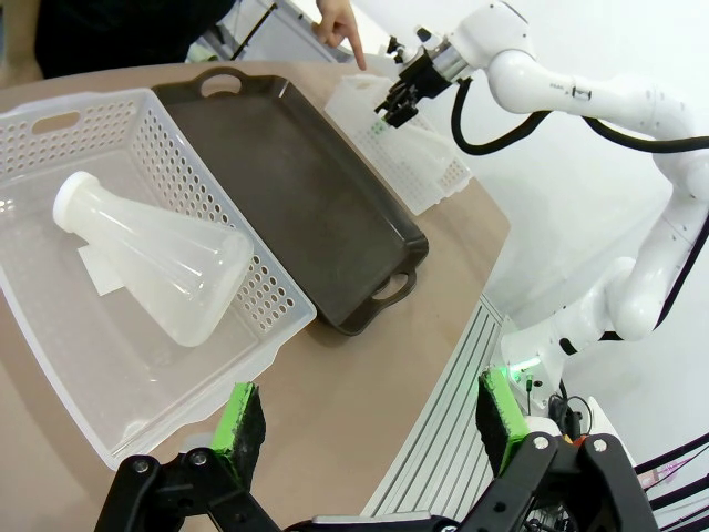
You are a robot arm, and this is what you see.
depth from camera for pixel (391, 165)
686 mm

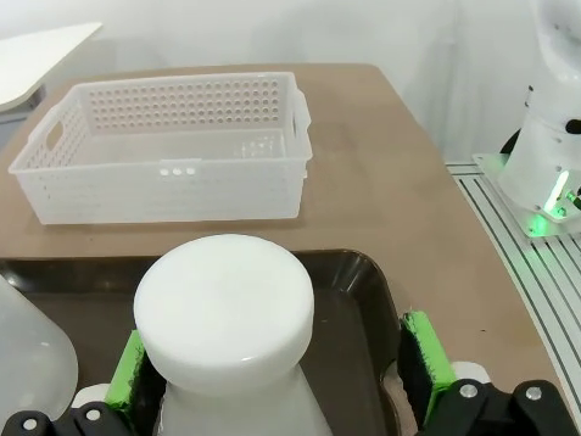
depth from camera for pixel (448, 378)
106 mm

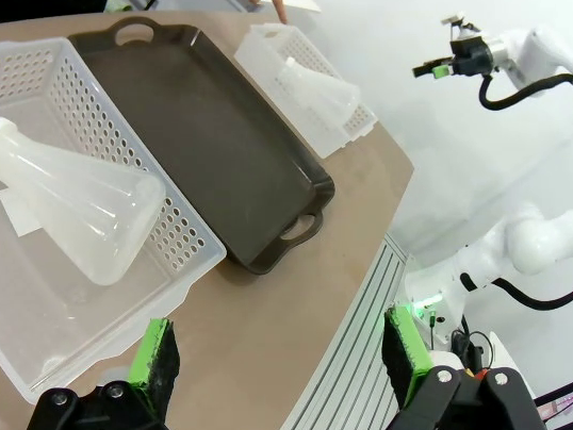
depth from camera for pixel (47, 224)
265 mm

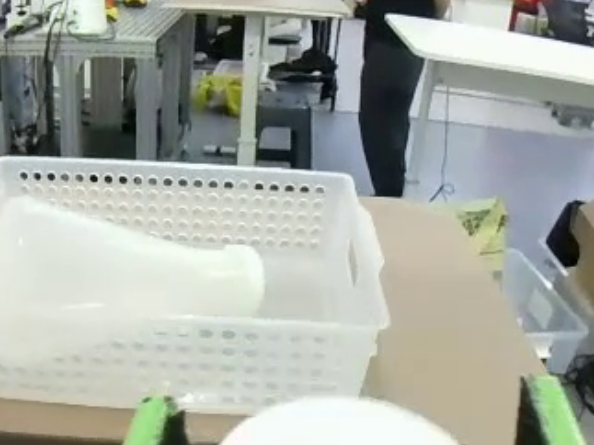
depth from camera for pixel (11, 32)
2100 mm

